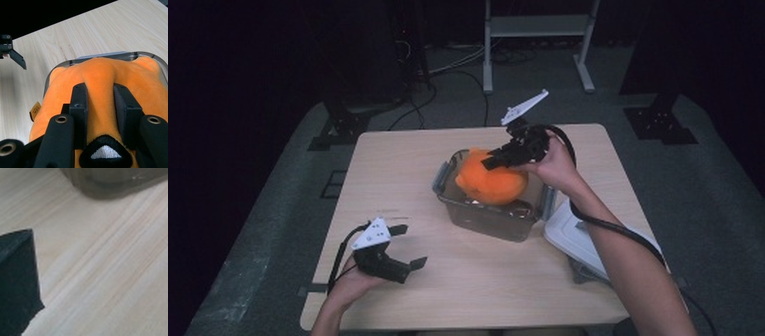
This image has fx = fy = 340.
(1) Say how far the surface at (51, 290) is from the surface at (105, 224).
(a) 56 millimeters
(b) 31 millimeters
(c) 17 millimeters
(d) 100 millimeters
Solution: (a) 56 millimeters
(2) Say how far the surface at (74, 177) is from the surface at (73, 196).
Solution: 17 millimeters
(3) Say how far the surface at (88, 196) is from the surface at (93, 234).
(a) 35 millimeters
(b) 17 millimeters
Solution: (a) 35 millimeters
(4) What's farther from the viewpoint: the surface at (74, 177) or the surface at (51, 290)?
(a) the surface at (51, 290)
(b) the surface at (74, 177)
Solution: (b) the surface at (74, 177)
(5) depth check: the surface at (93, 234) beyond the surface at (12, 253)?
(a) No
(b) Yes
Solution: (b) Yes
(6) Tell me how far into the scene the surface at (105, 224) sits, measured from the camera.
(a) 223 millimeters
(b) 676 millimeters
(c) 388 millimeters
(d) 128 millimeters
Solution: (a) 223 millimeters
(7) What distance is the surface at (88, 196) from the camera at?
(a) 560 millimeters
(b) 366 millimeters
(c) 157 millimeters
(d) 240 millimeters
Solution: (d) 240 millimeters
